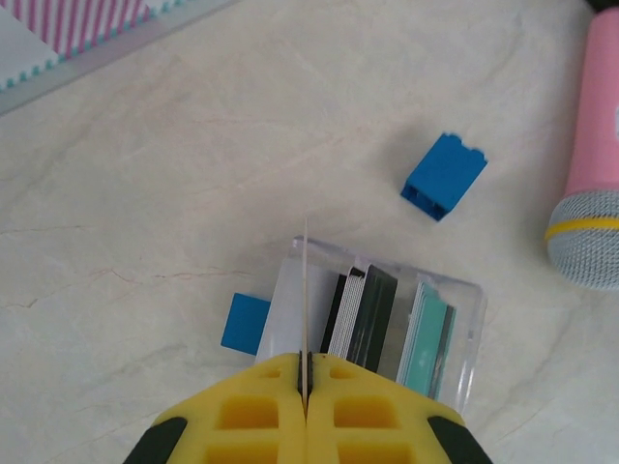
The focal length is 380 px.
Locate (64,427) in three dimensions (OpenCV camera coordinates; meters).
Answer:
(-0.162, 0.132, 0.254)

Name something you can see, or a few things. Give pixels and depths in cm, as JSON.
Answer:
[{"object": "thin credit card", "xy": [288, 314], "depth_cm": 18.6}]

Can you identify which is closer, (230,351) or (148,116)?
(230,351)

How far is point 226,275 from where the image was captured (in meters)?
0.259

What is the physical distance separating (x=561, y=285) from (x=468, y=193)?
8.0 centimetres

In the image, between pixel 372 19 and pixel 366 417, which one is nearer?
pixel 366 417

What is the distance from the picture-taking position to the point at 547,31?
0.263 m

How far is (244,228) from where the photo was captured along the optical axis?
26.4cm

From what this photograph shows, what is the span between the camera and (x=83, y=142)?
0.955 feet

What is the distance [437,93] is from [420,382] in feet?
0.630

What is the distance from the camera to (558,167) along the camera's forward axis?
0.807ft

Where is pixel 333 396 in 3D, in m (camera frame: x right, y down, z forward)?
(0.005, 0.030, 0.069)

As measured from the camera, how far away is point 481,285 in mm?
239

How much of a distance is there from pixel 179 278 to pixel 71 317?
8.4cm

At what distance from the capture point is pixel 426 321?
0.192 metres

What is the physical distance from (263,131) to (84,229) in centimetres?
15.0

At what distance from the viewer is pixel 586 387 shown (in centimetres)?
22.2

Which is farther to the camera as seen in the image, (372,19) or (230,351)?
(372,19)
